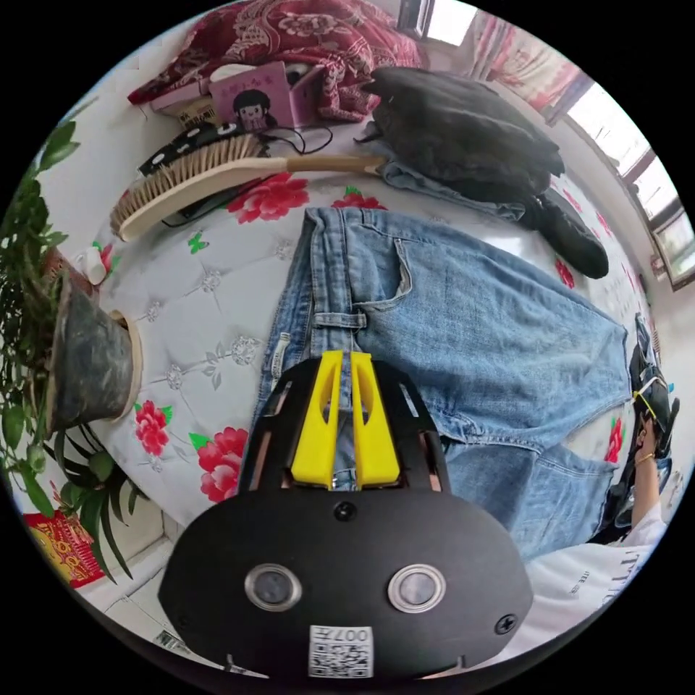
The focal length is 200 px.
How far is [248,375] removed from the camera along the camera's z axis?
25.5cm

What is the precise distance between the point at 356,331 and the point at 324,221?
16.1 centimetres

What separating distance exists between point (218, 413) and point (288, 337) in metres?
0.15

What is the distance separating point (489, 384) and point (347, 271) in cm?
24.0

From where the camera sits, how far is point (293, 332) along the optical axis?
9.98 inches

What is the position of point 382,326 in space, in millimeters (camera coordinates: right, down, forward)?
(38, -31, 231)

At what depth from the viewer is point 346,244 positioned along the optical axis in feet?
0.80

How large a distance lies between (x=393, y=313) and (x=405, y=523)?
21.3 cm

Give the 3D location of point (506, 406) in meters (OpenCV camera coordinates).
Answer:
(0.226, 0.076, 0.236)

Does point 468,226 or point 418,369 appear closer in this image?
point 418,369

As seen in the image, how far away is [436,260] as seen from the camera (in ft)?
0.87

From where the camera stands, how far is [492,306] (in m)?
0.27

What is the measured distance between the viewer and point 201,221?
0.29m

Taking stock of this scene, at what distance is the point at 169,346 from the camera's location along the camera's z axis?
0.836 ft

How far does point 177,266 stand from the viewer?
275 millimetres

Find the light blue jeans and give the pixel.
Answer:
(463, 340)
